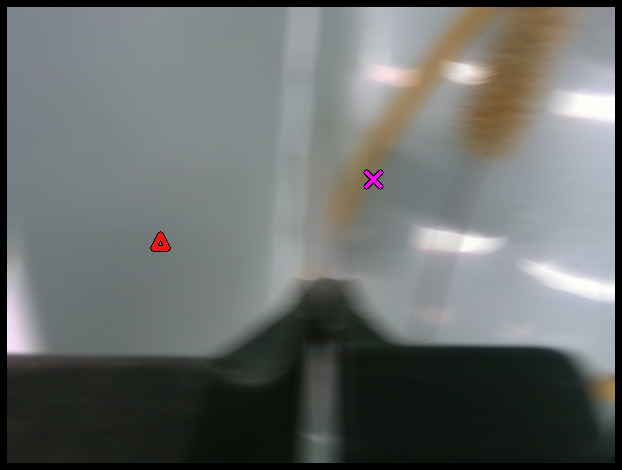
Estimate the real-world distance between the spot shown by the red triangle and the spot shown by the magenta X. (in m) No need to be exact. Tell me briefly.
Around 0.11 m.
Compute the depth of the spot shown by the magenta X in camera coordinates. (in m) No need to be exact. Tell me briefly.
Estimated at 0.19 m.
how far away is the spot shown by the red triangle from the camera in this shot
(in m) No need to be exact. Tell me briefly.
Around 0.12 m.
